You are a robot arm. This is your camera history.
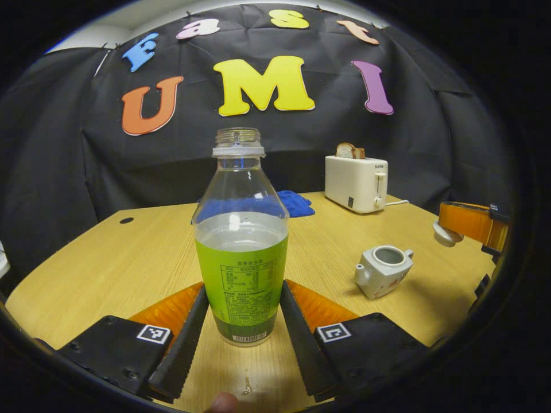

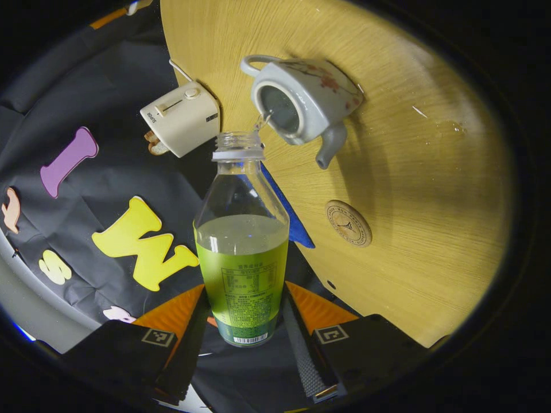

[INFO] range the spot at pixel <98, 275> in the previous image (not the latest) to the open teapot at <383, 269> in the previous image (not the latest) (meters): 0.417
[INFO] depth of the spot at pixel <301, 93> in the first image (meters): 0.484
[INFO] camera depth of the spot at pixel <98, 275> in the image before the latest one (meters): 0.173
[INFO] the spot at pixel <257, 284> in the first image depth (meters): 0.095
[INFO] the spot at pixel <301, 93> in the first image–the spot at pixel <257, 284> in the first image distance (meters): 0.615
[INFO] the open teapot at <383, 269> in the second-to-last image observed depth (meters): 0.166
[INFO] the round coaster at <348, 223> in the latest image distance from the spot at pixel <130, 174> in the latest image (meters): 0.558
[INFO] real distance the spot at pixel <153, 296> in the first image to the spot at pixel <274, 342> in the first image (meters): 0.163
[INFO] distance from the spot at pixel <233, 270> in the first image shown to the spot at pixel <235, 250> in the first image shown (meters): 0.014
